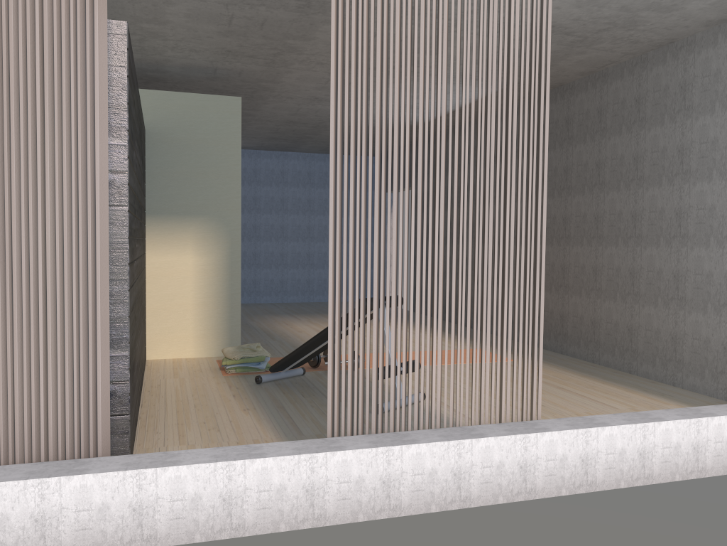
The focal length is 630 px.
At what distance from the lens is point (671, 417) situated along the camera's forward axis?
3.19m

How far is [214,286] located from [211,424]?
2.41m

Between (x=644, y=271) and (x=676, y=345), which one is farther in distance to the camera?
(x=644, y=271)

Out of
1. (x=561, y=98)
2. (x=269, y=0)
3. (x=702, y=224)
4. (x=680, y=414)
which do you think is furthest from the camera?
(x=561, y=98)

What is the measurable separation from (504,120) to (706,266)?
270cm

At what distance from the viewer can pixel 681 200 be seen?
5.00 metres

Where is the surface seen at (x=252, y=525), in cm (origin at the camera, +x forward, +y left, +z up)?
(252, 44, -101)

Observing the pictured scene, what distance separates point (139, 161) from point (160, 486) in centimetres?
263

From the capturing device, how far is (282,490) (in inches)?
100

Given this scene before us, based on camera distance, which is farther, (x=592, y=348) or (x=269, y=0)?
(x=592, y=348)

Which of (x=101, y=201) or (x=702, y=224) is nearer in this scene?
(x=101, y=201)

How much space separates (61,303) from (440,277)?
5.31ft

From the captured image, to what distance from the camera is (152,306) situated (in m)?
5.93

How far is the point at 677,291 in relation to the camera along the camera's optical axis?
5039mm

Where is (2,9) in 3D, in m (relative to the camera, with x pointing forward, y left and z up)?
(2.35, 1.35, 0.98)

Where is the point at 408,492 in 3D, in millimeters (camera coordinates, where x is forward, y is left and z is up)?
(2719, -195, -946)

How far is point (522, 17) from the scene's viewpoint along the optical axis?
3006 mm

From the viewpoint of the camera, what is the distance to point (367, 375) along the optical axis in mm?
2856

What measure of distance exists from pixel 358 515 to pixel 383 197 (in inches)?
54.3

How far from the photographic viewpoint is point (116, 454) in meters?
3.03

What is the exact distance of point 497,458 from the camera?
9.32 ft

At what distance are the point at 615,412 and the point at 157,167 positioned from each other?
442 centimetres

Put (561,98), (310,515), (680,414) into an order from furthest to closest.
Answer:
(561,98)
(680,414)
(310,515)
